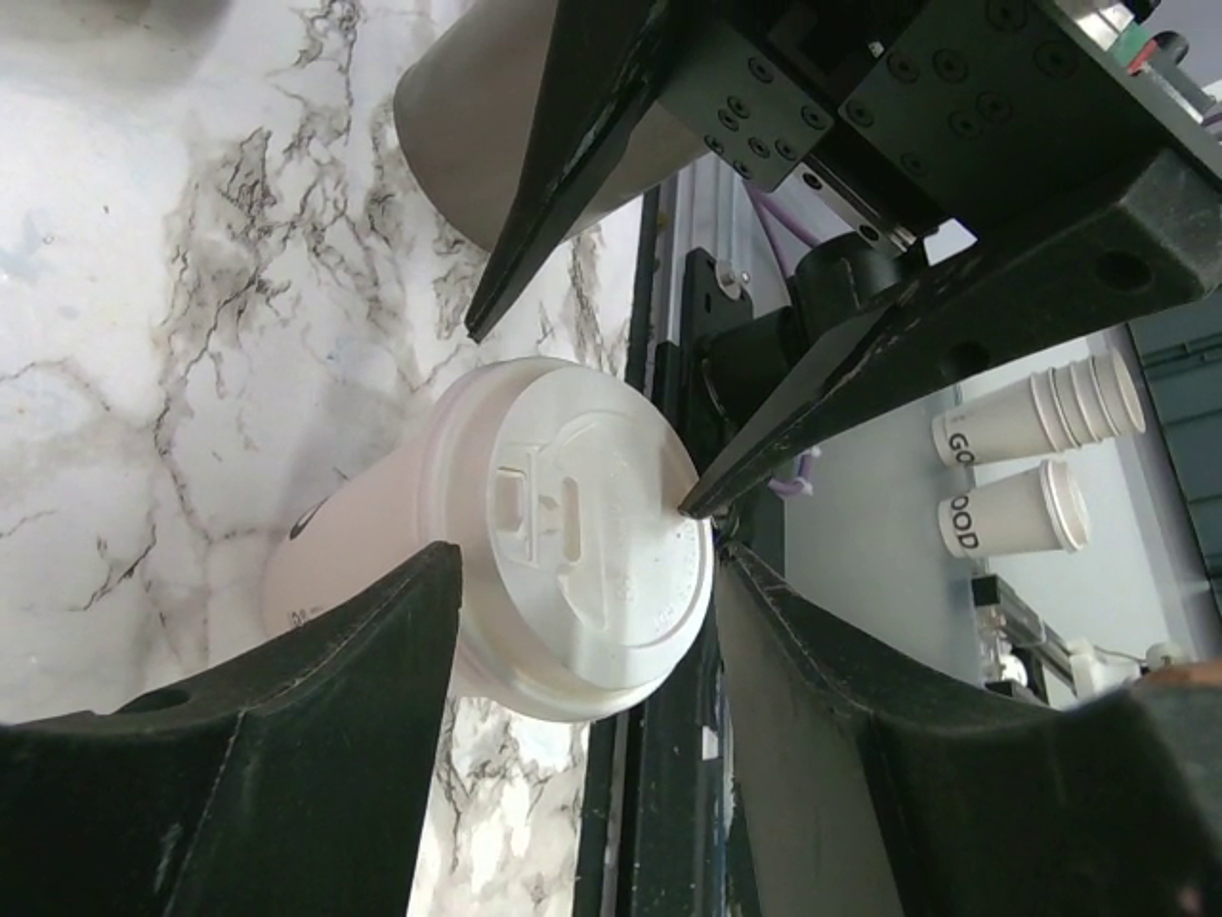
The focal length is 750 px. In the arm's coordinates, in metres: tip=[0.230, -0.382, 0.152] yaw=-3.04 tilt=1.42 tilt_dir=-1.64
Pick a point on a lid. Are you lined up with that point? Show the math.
Lid: at (604, 572)
Where the gripper would land, going straight down: (533, 578)
Offset right in the picture ~ 0.022 m
Offset up in the picture ~ 0.007 m
Picture right, in the arm's axes = (cos(yaw), sin(yaw)) = (cos(-3.04), sin(-3.04)) = (-0.995, -0.101)
Picture up, in the arm's axes = (-sin(yaw), cos(yaw)) = (0.101, -0.995)
Move = offset right * picture right + offset up * picture up = 0.022 * (-0.995, -0.101) + 0.007 * (0.101, -0.995) = (-0.021, -0.009) m
Goal = tip + move = (0.230, -0.382) + (-0.021, -0.009) = (0.209, -0.391) m
Distance to move = sqrt((-0.021)**2 + (-0.009)**2) = 0.023 m
Lined up (within 0.02 m)? 0.023 >= 0.02, so no
